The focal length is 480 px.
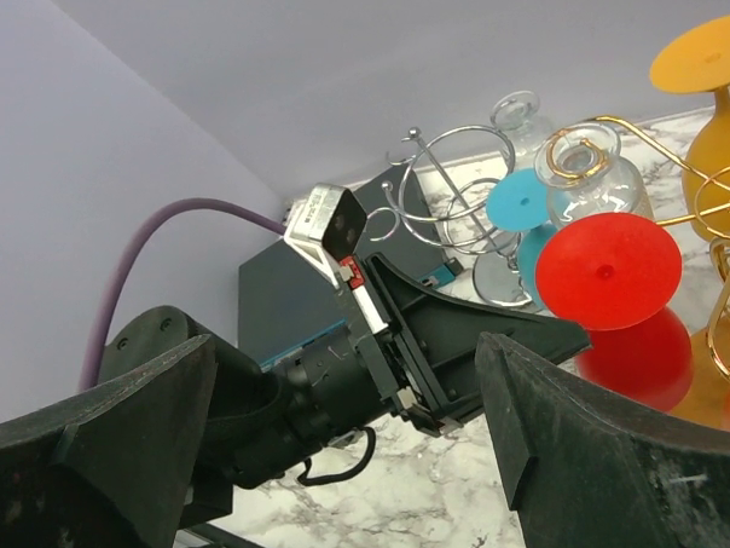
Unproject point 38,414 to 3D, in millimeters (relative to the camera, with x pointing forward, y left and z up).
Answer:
(86, 61, -26)

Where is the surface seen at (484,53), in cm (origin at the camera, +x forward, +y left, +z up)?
(70.7, -17.7, 32.7)

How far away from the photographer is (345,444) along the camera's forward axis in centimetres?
27.4

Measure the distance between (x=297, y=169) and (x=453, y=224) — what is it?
1.400 ft

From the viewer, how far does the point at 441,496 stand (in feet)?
1.97

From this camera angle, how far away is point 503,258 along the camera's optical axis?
2.321ft

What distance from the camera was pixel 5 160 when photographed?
742mm

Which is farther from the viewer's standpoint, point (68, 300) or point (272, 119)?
point (272, 119)

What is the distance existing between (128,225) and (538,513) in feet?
3.07

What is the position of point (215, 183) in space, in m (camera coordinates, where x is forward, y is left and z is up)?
(1.055, 0.331, 0.201)

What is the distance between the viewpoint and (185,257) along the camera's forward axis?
38.60 inches

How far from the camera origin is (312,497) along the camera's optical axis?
2.326ft

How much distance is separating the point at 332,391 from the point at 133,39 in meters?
0.88

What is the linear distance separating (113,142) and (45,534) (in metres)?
0.95

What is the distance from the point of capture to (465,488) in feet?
1.93

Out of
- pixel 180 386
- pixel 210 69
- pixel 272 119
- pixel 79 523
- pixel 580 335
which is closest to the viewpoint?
pixel 79 523

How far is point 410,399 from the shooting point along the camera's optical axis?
0.740 ft

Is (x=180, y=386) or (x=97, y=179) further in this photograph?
(x=97, y=179)

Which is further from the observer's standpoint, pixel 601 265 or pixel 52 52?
pixel 52 52

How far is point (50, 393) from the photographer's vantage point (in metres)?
0.77

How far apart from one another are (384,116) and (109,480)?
85.4 cm

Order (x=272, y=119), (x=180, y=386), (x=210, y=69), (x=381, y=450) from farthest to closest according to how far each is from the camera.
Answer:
(x=272, y=119) > (x=210, y=69) > (x=381, y=450) > (x=180, y=386)

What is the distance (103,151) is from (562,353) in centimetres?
89.4
